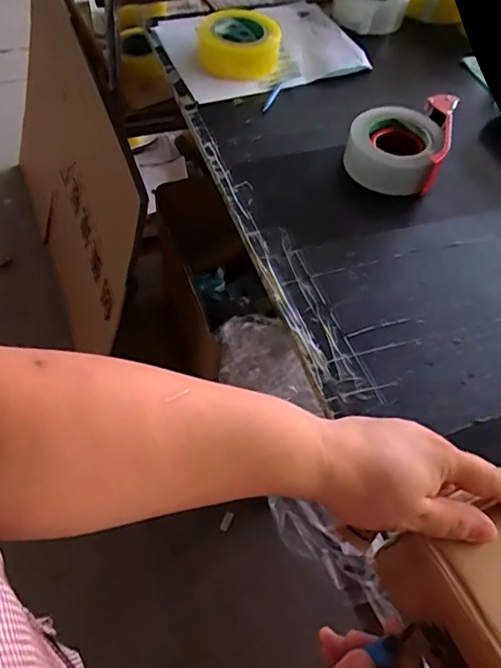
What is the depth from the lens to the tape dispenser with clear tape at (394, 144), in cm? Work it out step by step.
Edge pixels: (345, 143), (452, 143)
Physical span across the line of sight ≈ 14.1 cm
Apparent span = 452 - 345 = 107 px
Focal length ≈ 540 px
Depth = focal length × physical span / apparent span = 540 × 14.1 / 107 = 71.2 cm
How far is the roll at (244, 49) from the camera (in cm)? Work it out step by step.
Edge pixels: (197, 45), (280, 45)
Physical span across the line of sight ≈ 13.1 cm
Apparent span = 280 - 197 = 83 px
Depth = focal length × physical span / apparent span = 540 × 13.1 / 83 = 85.2 cm
